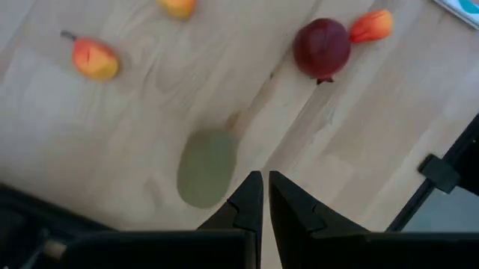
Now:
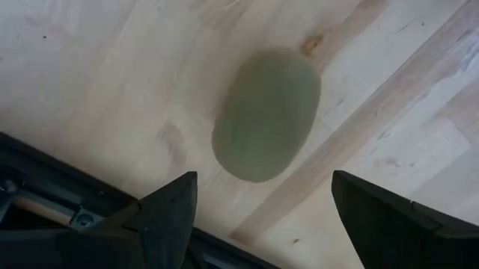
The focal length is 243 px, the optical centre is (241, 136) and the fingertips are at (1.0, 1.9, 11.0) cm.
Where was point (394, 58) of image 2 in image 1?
[286, 121]
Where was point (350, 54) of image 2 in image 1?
[258, 122]
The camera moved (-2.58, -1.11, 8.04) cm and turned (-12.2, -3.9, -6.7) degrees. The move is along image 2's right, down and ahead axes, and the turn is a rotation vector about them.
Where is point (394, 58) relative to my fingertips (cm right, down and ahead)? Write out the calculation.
In image 1: (286, 121)
Lens distortion: small
With the camera's turn undone = (286, 121) rotated by (12.2, 3.9, 6.7) degrees = (310, 74)
Shift in x = 310 - 394 = -84 px
Pixels from centre = 310 - 241 = 69 px
Depth = (focal length × move right - pixels from centre × move ahead) / shift = (243 × (-2.58) - 69 × 8.04) / (-84) = (-626.94 - 554.76) / (-84) = -1181.7 / (-84) = 14.1 cm
Right of the camera = (x - centre x) × depth / focal length = (394 - 241) × 14.1 / 243 = 8.9 cm
Down from the camera = (y - centre y) × depth / focal length = (58 - 136) × 14.1 / 243 = -4.5 cm
From the fingertips = (right, down, depth) - fingertips = (8.9, -4.5, 14.1) - (1.0, 1.9, 11.0) = (7.9, -6.4, 3.1) cm
Would closing now pinch that exact spot? no
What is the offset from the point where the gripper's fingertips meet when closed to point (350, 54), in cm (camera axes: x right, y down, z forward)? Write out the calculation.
In image 1: (258, 122)
Lens distortion: small
With the camera's turn undone = (258, 122) rotated by (12.2, 3.9, 6.7) degrees = (280, 72)
Shift in x = 280 - 350 = -70 px
Pixels from centre = 280 - 241 = 39 px
Depth = (focal length × move right - pixels from centre × move ahead) / shift = (243 × (-2.58) - 39 × 8.04) / (-70) = (-626.94 - 313.56) / (-70) = -940.5 / (-70) = 13.4 cm
Right of the camera = (x - centre x) × depth / focal length = (350 - 241) × 13.4 / 243 = 6.0 cm
Down from the camera = (y - centre y) × depth / focal length = (54 - 136) × 13.4 / 243 = -4.5 cm
From the fingertips = (right, down, depth) - fingertips = (6.0, -4.5, 13.4) - (1.0, 1.9, 11.0) = (5.0, -6.4, 2.4) cm
Would closing now pinch that exact spot? no
